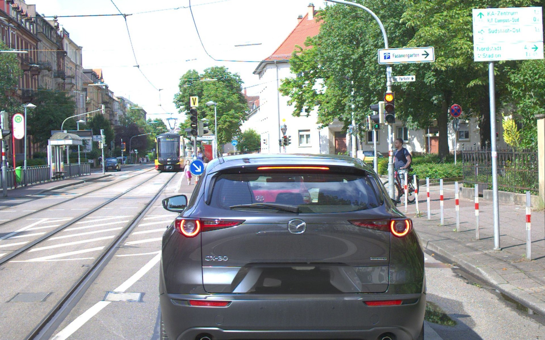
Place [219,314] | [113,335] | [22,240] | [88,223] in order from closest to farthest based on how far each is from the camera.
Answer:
1. [219,314]
2. [113,335]
3. [22,240]
4. [88,223]

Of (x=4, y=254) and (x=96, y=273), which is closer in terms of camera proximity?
(x=96, y=273)

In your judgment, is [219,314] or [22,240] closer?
[219,314]

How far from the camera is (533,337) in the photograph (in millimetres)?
8467

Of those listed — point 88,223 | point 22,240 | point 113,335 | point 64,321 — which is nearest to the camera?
point 113,335

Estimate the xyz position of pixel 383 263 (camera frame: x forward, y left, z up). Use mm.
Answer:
(6061, -703, -604)

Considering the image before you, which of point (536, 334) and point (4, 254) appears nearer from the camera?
point (536, 334)

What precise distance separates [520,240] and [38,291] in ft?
26.7

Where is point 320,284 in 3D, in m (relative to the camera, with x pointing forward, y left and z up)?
(6.14, -0.31, -0.74)

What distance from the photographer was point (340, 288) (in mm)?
6158

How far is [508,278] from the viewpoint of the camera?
12027 millimetres

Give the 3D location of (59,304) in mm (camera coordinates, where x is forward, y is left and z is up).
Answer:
(9915, 2155, -1401)

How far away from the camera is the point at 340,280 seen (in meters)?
6.15

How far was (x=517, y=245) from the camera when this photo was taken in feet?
48.8

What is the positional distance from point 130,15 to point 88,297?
1978cm

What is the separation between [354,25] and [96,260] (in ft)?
110

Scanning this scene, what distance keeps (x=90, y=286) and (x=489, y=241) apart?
22.9ft

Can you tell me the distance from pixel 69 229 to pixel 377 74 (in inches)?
1063

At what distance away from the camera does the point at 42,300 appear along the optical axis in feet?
33.3

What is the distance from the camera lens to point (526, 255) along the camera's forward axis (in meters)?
13.6

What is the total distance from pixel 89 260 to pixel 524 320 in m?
6.76

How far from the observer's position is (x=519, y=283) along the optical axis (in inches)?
457

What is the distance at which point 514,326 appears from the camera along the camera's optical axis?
353 inches
